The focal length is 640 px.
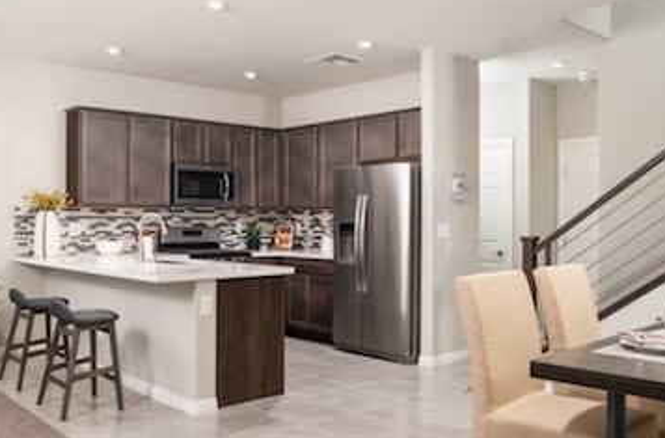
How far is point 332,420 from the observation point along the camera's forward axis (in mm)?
3983

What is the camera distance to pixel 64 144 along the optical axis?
19.6ft

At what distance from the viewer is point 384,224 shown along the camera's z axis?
5.79 meters

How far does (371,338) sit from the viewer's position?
589 centimetres

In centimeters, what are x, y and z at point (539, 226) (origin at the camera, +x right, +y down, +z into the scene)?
(233, 9, 768)

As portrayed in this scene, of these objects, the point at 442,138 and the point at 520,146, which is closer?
the point at 442,138

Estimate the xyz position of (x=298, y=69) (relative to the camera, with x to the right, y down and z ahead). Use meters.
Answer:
(-0.35, -1.47, 6.38)

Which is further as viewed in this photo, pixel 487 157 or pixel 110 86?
pixel 487 157

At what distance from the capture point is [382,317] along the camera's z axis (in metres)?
5.80

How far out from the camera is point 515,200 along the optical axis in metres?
7.62

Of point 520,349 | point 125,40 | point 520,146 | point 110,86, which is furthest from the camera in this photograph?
point 520,146

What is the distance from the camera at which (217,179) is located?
6824 mm

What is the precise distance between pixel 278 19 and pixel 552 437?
343cm

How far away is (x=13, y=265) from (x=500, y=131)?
5510 mm

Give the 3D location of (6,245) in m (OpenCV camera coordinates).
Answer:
(-3.00, 0.24, 5.61)

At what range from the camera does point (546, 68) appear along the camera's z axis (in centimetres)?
707

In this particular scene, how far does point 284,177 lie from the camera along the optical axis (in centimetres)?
745

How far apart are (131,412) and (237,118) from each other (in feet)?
13.9

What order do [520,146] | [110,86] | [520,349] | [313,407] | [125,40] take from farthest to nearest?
[520,146], [110,86], [125,40], [313,407], [520,349]

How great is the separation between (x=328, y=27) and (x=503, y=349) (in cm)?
309

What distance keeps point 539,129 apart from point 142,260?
4919 millimetres

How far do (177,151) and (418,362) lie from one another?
3125 millimetres
